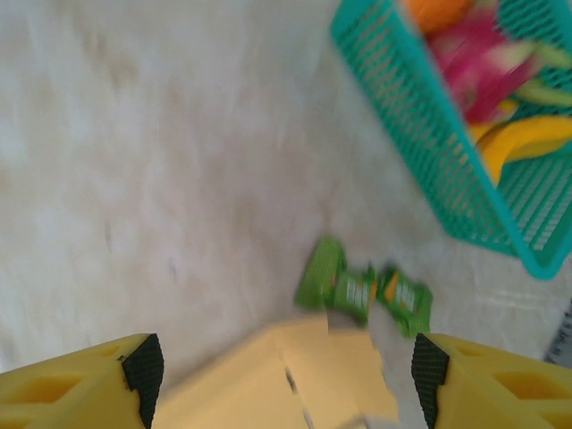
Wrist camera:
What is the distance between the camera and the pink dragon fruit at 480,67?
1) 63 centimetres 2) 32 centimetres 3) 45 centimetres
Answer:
2) 32 centimetres
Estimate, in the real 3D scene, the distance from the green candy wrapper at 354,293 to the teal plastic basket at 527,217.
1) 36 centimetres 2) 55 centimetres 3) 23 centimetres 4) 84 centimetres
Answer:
3) 23 centimetres
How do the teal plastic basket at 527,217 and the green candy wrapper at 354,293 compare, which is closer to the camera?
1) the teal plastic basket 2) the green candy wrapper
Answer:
2) the green candy wrapper
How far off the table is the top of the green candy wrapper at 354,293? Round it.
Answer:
2 centimetres.
